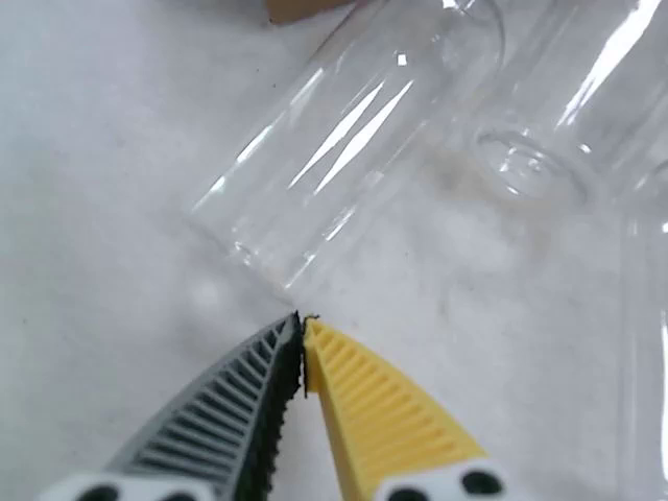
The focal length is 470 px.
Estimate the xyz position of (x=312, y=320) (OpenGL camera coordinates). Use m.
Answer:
(-0.006, -0.018, -0.127)

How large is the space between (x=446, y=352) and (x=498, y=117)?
0.072m

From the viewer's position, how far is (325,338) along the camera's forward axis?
12.0 cm

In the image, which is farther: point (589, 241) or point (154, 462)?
point (589, 241)

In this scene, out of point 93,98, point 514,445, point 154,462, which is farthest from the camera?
point 93,98

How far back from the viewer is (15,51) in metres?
0.173

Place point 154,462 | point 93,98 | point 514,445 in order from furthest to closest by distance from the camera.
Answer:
point 93,98 > point 514,445 > point 154,462

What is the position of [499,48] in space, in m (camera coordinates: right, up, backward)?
(0.051, 0.063, -0.147)

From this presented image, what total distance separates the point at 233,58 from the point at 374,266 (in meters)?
0.085

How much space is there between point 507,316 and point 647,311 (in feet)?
0.121

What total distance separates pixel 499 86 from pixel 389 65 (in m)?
0.035

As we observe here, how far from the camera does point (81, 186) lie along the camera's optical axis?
6.28 inches

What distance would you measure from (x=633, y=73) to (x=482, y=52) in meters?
0.044

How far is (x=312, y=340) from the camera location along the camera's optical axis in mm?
119

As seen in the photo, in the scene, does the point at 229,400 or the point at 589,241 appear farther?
the point at 589,241

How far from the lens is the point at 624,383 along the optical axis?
0.128m

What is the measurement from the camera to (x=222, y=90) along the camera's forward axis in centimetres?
15.8

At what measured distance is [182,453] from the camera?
0.082m

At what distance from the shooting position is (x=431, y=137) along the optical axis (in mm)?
146

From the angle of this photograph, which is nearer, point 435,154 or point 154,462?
point 154,462

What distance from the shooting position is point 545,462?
12.7 cm

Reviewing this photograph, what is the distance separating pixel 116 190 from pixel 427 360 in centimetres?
11.4

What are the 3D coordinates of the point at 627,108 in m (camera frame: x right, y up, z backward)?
(0.086, 0.043, -0.139)
